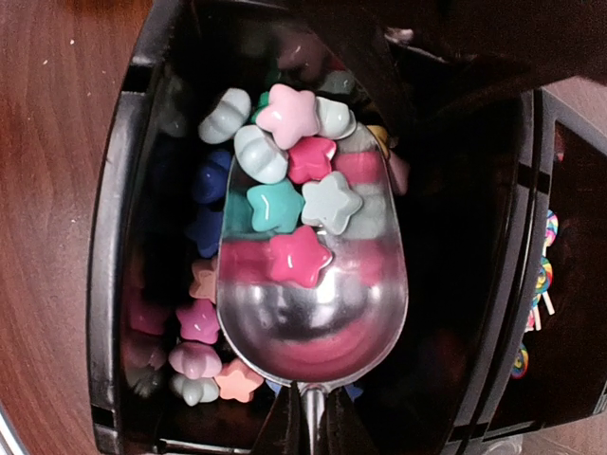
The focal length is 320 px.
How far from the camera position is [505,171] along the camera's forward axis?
0.09 metres

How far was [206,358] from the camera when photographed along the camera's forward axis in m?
0.13

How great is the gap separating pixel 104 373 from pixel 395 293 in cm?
8.8

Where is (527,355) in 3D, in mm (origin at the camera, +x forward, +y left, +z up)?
(172, -150, -89)

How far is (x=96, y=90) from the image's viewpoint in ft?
0.49

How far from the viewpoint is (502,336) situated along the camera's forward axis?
86 mm

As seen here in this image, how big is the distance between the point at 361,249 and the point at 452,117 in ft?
0.18

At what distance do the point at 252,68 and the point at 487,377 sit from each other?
13.2 centimetres

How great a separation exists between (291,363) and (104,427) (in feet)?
0.20

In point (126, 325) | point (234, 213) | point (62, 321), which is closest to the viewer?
point (126, 325)

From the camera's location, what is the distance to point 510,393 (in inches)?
6.42

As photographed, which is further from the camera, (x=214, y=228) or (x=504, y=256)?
(x=214, y=228)

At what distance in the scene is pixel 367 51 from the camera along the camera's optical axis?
0.06 meters

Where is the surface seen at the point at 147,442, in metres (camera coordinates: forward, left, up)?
(0.092, 0.061, -0.082)

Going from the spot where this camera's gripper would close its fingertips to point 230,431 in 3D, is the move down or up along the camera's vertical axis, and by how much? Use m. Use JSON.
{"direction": "down", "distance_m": 0.035}

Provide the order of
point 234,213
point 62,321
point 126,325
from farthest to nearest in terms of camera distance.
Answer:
1. point 62,321
2. point 234,213
3. point 126,325

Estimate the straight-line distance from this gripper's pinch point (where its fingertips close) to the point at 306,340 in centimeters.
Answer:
1.9

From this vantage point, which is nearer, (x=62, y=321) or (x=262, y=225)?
(x=262, y=225)

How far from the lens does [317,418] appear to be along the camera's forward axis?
0.238 ft

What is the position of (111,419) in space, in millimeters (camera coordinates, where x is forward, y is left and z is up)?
(66, 55, -54)

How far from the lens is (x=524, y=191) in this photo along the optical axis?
85 mm

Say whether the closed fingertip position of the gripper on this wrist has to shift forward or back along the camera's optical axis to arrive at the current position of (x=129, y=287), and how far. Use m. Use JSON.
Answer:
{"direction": "back", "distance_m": 0.020}

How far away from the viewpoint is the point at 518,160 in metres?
0.09

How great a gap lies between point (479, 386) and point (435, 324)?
3.0 centimetres

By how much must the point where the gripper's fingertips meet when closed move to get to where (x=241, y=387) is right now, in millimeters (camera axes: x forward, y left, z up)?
(44, 33, -22)

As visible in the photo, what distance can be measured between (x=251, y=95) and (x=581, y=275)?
214mm

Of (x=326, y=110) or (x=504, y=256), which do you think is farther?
(x=326, y=110)
